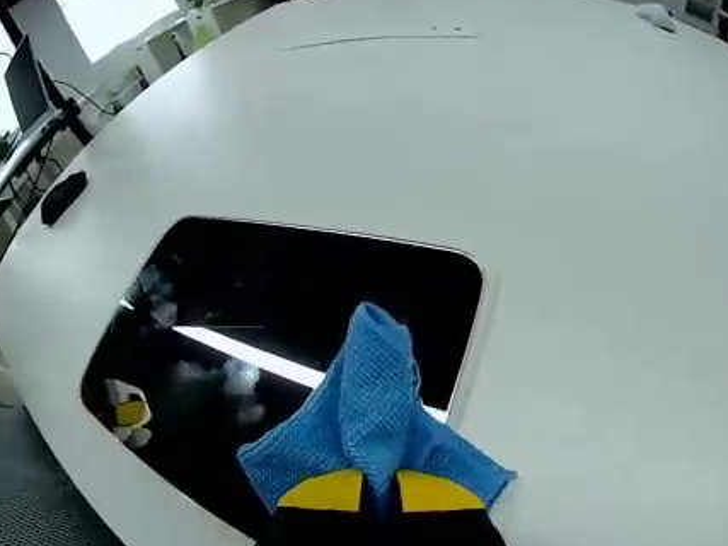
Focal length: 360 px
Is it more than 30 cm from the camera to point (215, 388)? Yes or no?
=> No
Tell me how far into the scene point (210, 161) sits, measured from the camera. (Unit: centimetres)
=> 30.6 cm
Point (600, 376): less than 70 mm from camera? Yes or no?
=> No
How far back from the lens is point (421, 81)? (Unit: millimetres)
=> 310 mm
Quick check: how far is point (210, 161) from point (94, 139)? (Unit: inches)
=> 23.5 in
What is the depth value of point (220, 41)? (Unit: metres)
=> 0.765 m
